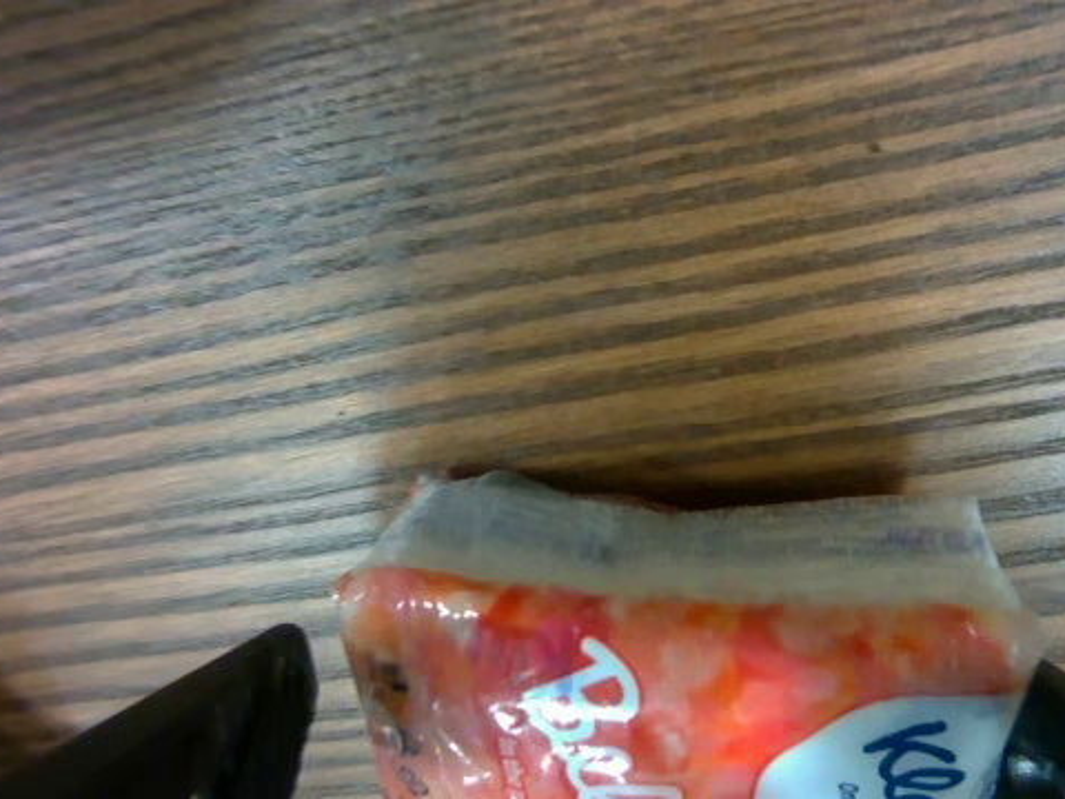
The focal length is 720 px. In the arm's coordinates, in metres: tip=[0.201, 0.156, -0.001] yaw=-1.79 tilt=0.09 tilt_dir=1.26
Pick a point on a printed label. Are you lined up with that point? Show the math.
Printed label: at (910, 746)
Going straight down, the gripper lands at: (632, 662)
Error right in the image: about 0.029 m
Error up in the image: about 0.012 m (as if seen from straight overhead; perspective puts the point's pixel below the landing spot)
Image right, in the arm's axes = (cos(yaw), sin(yaw)) = (cos(-1.79), sin(-1.79)) = (-0.217, -0.976)
Image up, in the arm's axes = (-sin(yaw), cos(yaw)) = (0.976, -0.217)
Move = error right * image right + error up * image up = 0.029 * (-0.217, -0.976) + 0.012 * (0.976, -0.217) = (0.005, -0.031) m
New position = tip + move = (0.201, 0.156) + (0.005, -0.031) = (0.206, 0.125) m
Length of the move = sqrt(0.005^2 + (-0.031)^2) = 0.031 m
Lined up (within 0.02 m)? 0.031 >= 0.02, so no
